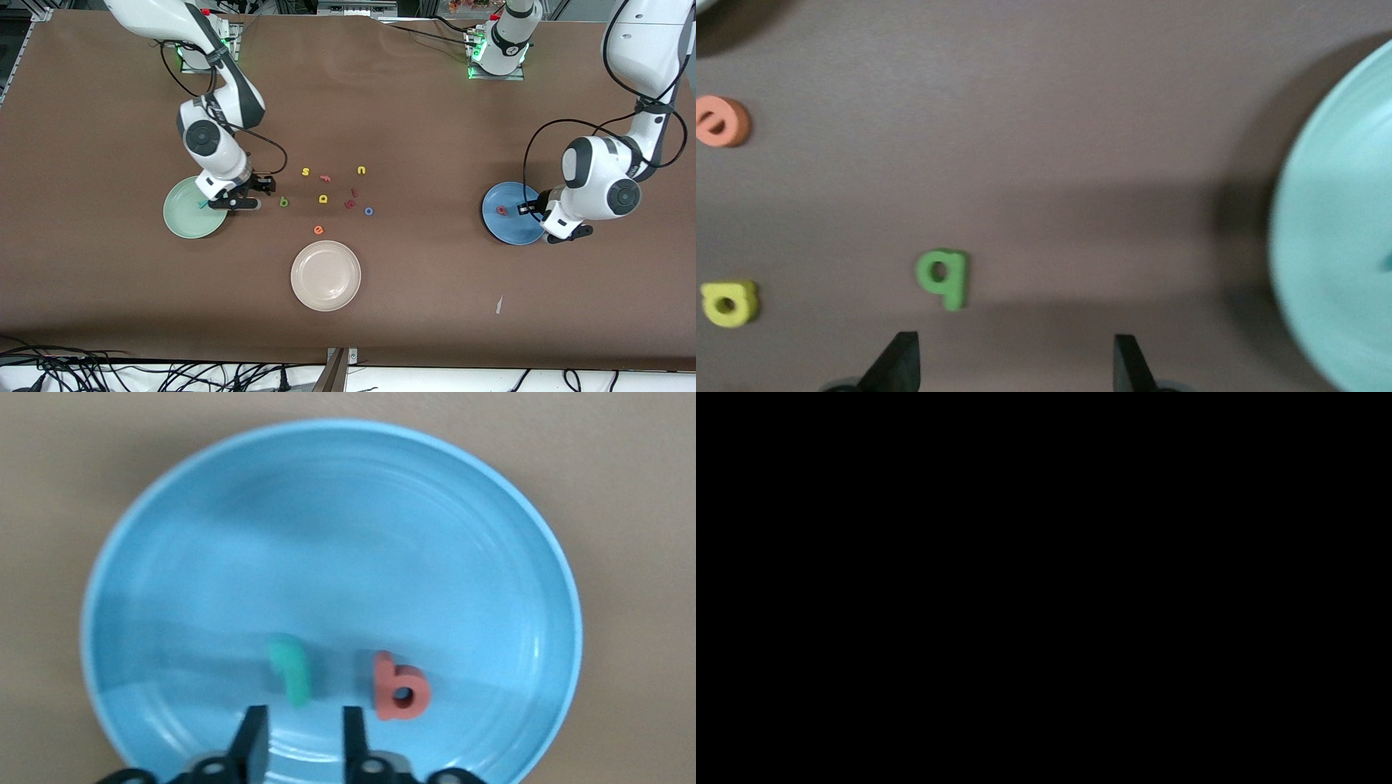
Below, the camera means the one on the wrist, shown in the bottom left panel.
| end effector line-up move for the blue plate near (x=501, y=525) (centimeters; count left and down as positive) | (-8, -8) |
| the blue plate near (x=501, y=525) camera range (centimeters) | 17 |
